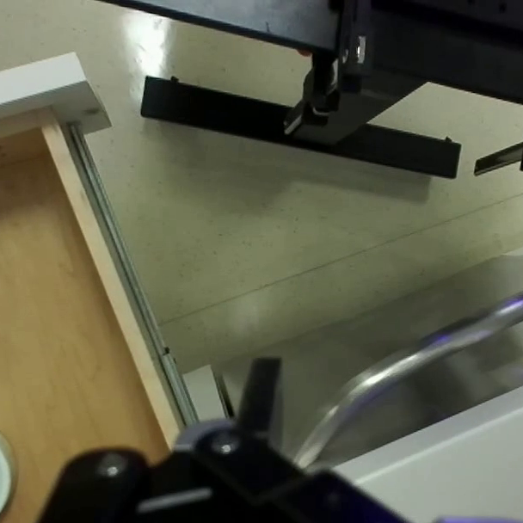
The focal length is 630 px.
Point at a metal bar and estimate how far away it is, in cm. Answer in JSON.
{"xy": [203, 108], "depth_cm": 109.1}
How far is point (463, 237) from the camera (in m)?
1.316
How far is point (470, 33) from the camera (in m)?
0.471
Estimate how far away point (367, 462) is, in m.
0.469
